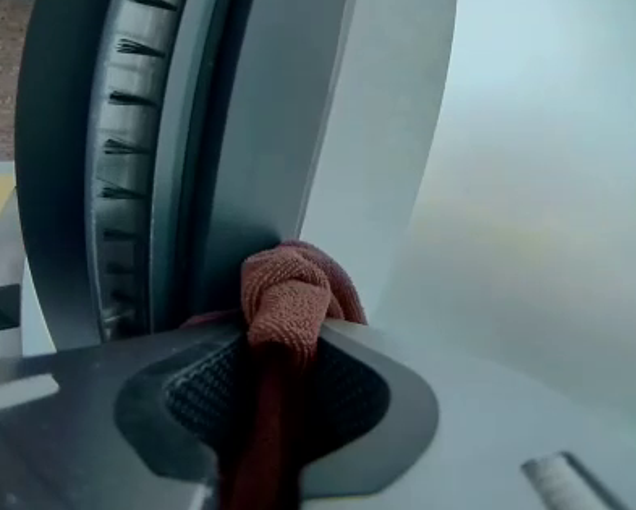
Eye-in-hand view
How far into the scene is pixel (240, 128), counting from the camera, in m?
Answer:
Around 0.070 m.
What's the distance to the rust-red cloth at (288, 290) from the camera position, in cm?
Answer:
Around 9.7 cm.
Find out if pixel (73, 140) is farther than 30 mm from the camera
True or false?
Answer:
True.
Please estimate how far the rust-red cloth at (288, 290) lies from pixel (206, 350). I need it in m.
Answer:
Around 0.038 m.
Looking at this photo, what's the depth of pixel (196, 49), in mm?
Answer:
Around 49 mm.
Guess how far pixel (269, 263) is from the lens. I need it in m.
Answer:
Around 0.097 m.
